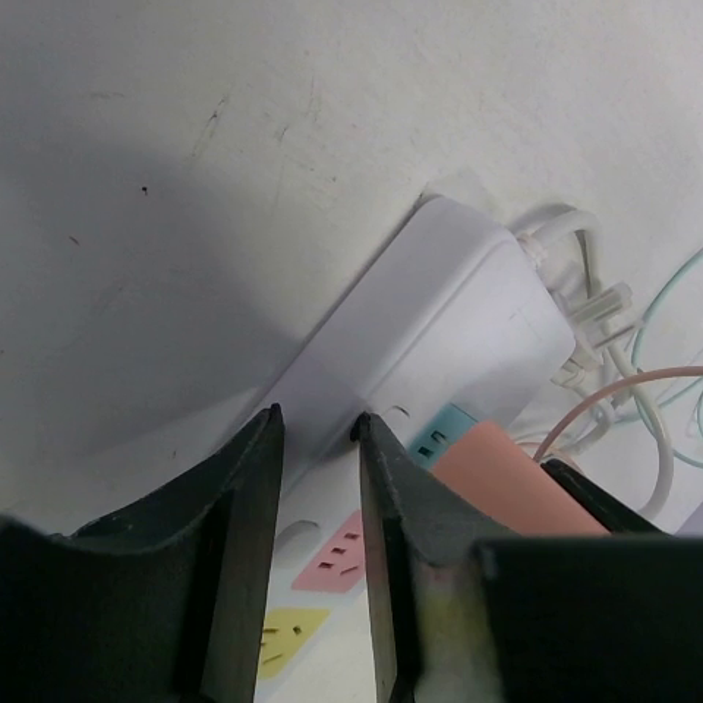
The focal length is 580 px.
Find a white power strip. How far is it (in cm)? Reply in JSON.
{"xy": [451, 321], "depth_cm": 14.7}
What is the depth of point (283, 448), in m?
0.151
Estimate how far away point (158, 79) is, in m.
0.104
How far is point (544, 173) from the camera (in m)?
0.182
